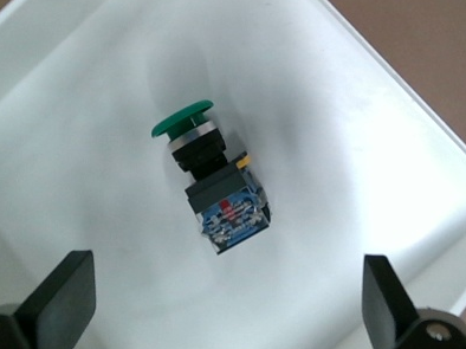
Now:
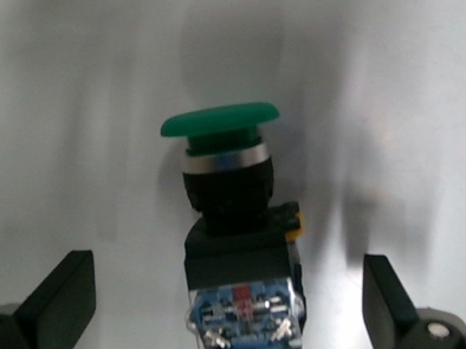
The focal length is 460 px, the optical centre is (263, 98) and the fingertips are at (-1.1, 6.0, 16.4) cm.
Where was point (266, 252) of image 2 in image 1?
[230, 177]
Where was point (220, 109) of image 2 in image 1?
[179, 111]
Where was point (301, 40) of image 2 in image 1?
[216, 59]
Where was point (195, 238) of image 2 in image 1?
[190, 185]
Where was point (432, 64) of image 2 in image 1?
[295, 43]
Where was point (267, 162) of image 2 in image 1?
[215, 129]
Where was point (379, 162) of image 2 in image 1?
[286, 107]
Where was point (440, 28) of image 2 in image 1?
[291, 23]
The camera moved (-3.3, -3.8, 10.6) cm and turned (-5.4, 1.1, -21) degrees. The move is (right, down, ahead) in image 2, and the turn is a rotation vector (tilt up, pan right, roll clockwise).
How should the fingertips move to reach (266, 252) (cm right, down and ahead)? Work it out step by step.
In image 1: (230, 177)
Lens distortion: small
Corrected for the turn = (230, 177) rotated by (5.4, -1.1, 21) degrees = (204, 116)
Parallax in y = 116 - 252 = -136 px
Pixels from centre = 116 - 98 = 18 px
Depth = (focal length × move down - pixels from centre × move ahead) / parallax = (460 × (-3.8) - 18 × 10.6) / (-136) = (-1748 - 190.8) / (-136) = -1938.8 / (-136) = 14.3 cm
Right of the camera = (x - centre x) × depth / focal length = (266 - 263) × 14.3 / 460 = 0.1 cm
Down from the camera = (y - centre y) × depth / focal length = (252 - 98) × 14.3 / 460 = 4.8 cm
From the fingertips = (right, down, depth) - fingertips = (0.1, 4.8, 14.3) - (-1.1, 6.0, 16.4) = (1.2, -1.2, -2.1) cm
Would the fingertips close on that exact spot? maybe
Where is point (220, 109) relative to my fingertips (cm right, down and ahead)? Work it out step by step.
In image 1: (179, 111)
Lens distortion: small
Corrected for the turn = (179, 111) rotated by (5.4, -1.1, 21) degrees = (178, 36)
Parallax in y = 36 - 109 = -73 px
Pixels from centre = 36 - 98 = -62 px
Depth = (focal length × move down - pixels from centre × move ahead) / parallax = (460 × (-3.8) - (-62) × 10.6) / (-73) = (-1748 - (-657.2)) / (-73) = -1090.8 / (-73) = 14.9 cm
Right of the camera = (x - centre x) × depth / focal length = (220 - 263) × 14.9 / 460 = -1.4 cm
Down from the camera = (y - centre y) × depth / focal length = (109 - 98) × 14.9 / 460 = 0.4 cm
From the fingertips = (right, down, depth) - fingertips = (-1.4, 0.4, 14.9) - (-1.1, 6.0, 16.4) = (-0.3, -5.6, -1.5) cm
Would the fingertips close on that exact spot? no
